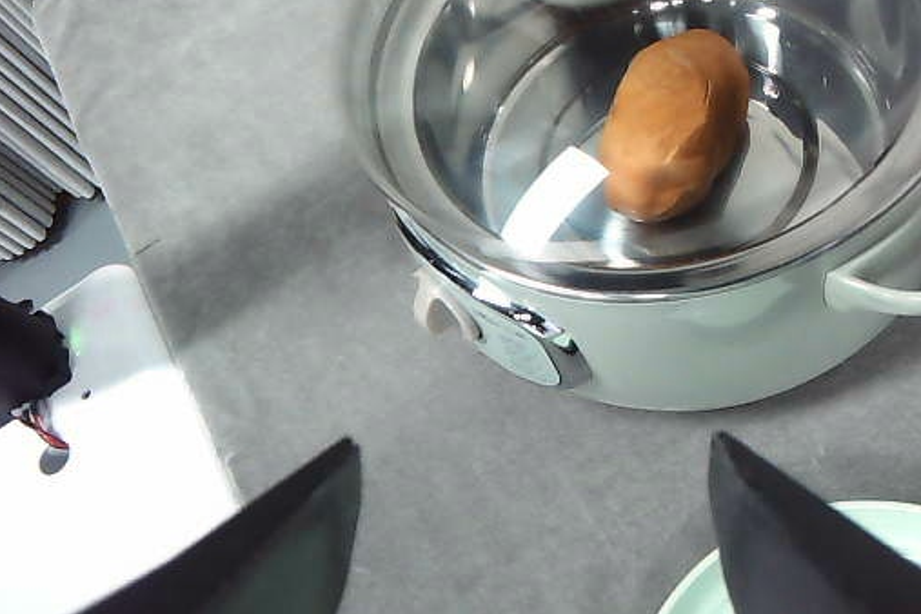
<question>How wide must the gripper open to fit around the orange-brown potato located at 674,128, in inches?</question>
<answer>I'd say 2.4 inches.</answer>
<question>How much distance separates the camera from the orange-brown potato located at 674,128, in inches?</question>
<answer>Roughly 13.4 inches from the viewpoint.</answer>
<question>Determine the length of the orange-brown potato located at 674,128. [inches]</question>
<answer>Somewhere around 3.5 inches.</answer>
